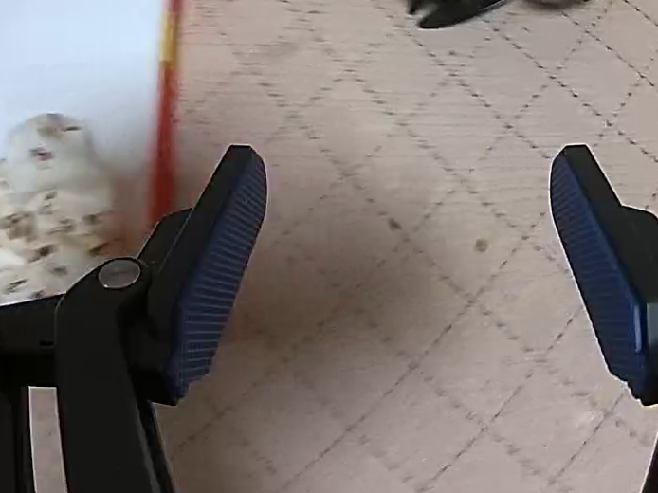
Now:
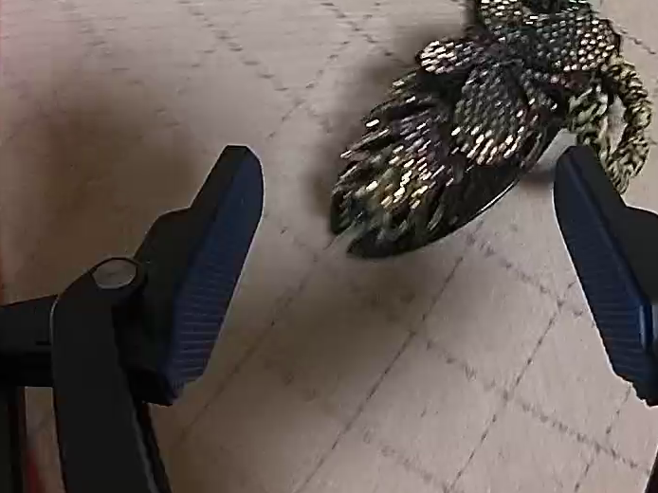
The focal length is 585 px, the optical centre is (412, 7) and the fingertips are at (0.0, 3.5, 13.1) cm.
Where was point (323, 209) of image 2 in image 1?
[407, 0]
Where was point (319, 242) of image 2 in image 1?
[403, 17]
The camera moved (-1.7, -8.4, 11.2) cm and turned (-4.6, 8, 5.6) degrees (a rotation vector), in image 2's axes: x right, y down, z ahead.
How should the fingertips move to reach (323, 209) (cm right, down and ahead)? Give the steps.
Match in image 1: (407, 0)
Lens distortion: small
With the camera's turn undone = (407, 0) rotated by (4.6, -8, -5.6) degrees = (322, -43)
Parallax in y = -43 − 209 = -252 px
Pixels from centre = -43 − 7 = -50 px
Depth = (focal length × move down − pixels from centre × move ahead) ÷ parallax = (585 × (-8.4) − (-50) × 11.2) ÷ (-252) = (-4914 − (-560)) ÷ (-252) = -4354 ÷ (-252) = 17.3 cm
Right of the camera ≈ -2.8 cm
Down from the camera ≈ 6.3 cm
From the fingertips = (right, down, depth) − fingertips = (-2.8, 6.3, 17.3) − (0.0, 3.5, 13.1) = (-2.8, 2.8, 4.2) cm
Between the fingers? no
